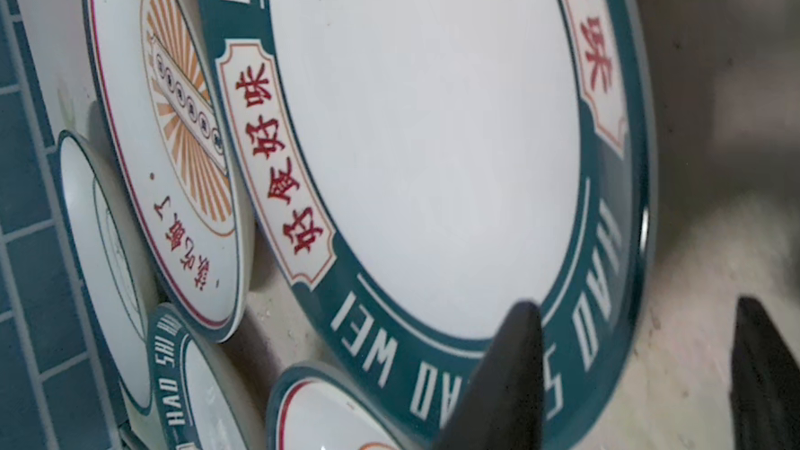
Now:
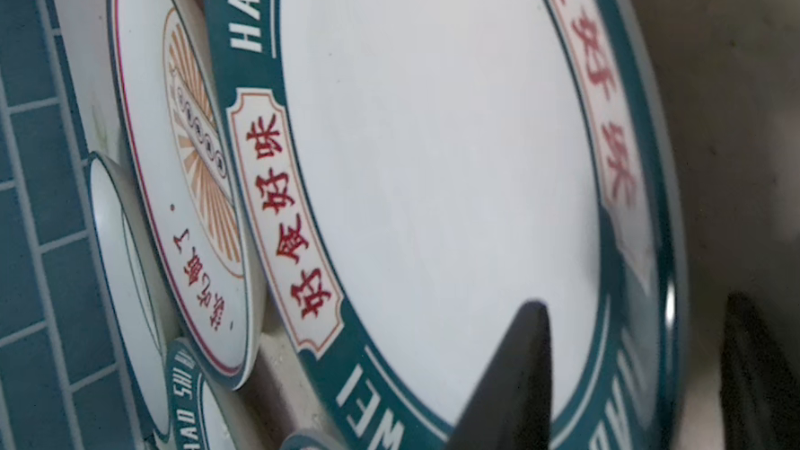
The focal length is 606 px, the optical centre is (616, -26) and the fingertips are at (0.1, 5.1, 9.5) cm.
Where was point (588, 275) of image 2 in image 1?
[569, 167]
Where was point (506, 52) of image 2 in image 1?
out of view
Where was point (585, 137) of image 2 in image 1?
[565, 37]
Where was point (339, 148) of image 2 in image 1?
[331, 90]
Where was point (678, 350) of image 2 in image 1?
[647, 216]
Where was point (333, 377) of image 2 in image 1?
[327, 305]
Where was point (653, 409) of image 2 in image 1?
[627, 260]
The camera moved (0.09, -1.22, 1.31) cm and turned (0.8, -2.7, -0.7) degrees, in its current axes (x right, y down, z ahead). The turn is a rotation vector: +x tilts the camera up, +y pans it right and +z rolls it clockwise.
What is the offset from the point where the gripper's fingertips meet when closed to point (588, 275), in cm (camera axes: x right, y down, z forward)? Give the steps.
Same point in image 1: (569, 167)
Lens distortion: small
Without the rotation = (569, 167) rotated by (-0.8, 2.7, 0.7) degrees = (595, 175)
Parallax in y = 175 - 275 = -100 px
Pixels from centre = 175 - (-26) = 201 px
Depth = (focal length * move down - pixels from centre * move ahead) / parallax = (606 * (-1.22) - 201 * 1.31) / (-100) = (-739.32 - 263.31) / (-100) = -1002.63 / (-100) = 10.0 cm
Right of the camera ~ -0.5 cm
Down from the camera ~ 4.6 cm
Offset = (right, down, depth) - fingertips = (-0.5, 4.6, 10.0) - (0.1, 5.1, 9.5) = (-0.6, -0.5, 0.5) cm
Between the fingers? maybe
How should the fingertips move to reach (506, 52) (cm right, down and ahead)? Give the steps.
Same point in image 1: out of view, so can't triangulate
Depth ~ 11.2 cm
Right of the camera = (x - centre x) * depth / focal length = (506 - 616) * 11.2 / 606 = -2.0 cm
Down from the camera = (y - centre y) * depth / focal length = (52 - (-26)) * 11.2 / 606 = 1.4 cm
Offset = (right, down, depth) - fingertips = (-2.0, 1.4, 11.2) - (0.1, 5.1, 9.5) = (-2.1, -3.7, 1.7) cm
Between the fingers? no
